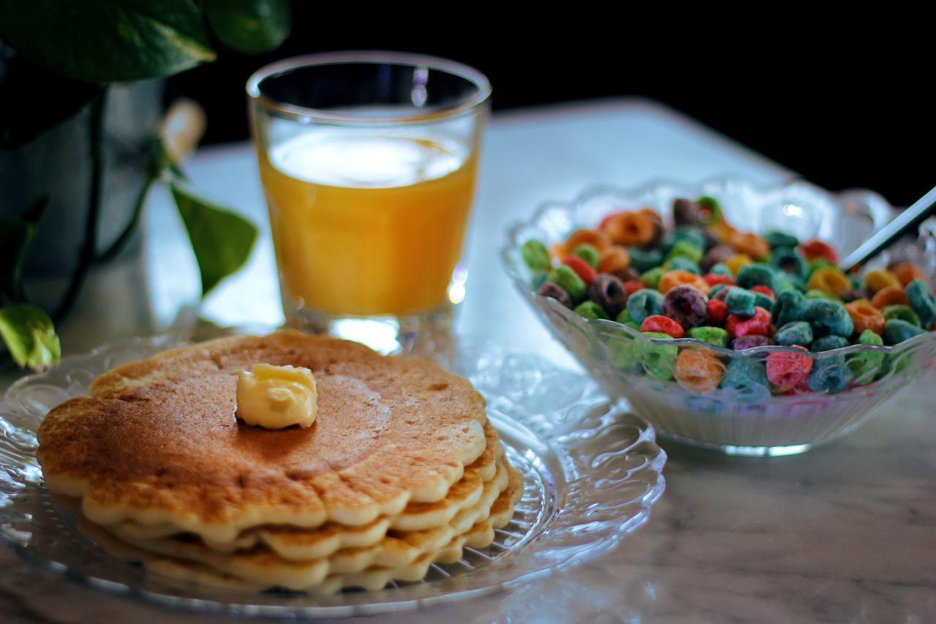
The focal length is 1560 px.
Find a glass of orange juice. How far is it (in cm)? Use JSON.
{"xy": [368, 187], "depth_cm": 53.1}
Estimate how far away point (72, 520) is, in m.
0.420
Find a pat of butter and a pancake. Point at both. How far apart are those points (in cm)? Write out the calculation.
Pat of butter: at (277, 396), depth ≈ 42.6 cm
Pancake: at (254, 470), depth ≈ 41.4 cm
Difference across the image ≈ 1.9 cm
Depth difference = 42.6 - 41.4 = 1.2 cm
Total distance = √(difference across the image² + depth difference²) = √(1.9² + 1.2²) = 2.2 cm
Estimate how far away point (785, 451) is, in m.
0.486
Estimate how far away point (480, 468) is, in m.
0.430
